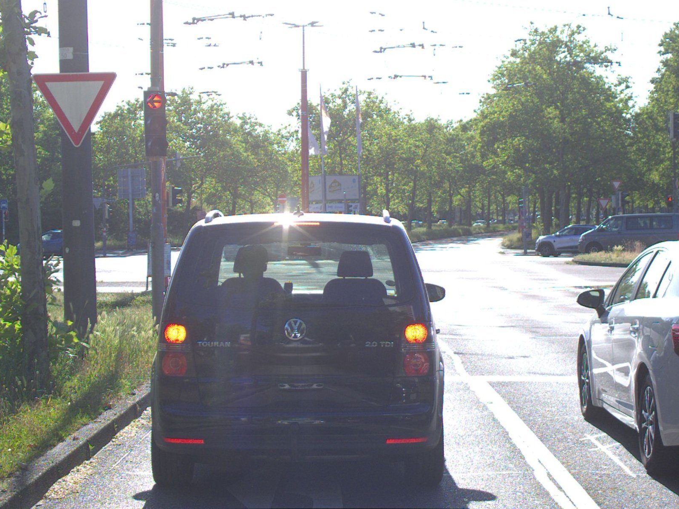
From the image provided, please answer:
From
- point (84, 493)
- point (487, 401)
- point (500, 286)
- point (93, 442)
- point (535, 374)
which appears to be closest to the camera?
point (84, 493)

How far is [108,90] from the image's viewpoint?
572 inches

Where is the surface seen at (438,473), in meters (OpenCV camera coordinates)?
(0.57, 1.26, 8.42)

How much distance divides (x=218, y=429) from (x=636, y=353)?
3.20 meters

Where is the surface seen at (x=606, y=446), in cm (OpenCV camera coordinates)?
(191, 136, 1040)

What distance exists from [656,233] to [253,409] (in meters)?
56.8

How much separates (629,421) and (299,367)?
10.5ft

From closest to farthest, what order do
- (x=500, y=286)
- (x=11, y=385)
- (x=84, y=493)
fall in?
(x=84, y=493) < (x=11, y=385) < (x=500, y=286)

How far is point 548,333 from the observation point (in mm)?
22122

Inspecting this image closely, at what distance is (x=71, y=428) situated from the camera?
10173 millimetres

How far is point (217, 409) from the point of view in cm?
803

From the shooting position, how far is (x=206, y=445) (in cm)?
802

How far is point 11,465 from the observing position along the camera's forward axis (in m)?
8.37

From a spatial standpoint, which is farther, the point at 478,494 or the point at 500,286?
the point at 500,286

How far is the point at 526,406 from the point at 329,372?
4.98 m

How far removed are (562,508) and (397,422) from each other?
1.05 metres

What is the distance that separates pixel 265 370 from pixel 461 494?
1.40 metres

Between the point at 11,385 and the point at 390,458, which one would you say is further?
the point at 11,385

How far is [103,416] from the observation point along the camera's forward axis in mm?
10874

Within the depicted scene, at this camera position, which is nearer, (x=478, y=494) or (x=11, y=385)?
(x=478, y=494)

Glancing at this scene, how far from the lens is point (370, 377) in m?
8.02

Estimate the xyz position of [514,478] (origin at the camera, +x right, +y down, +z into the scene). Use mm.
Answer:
(1099, 1395, 9106)

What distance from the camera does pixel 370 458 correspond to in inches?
313
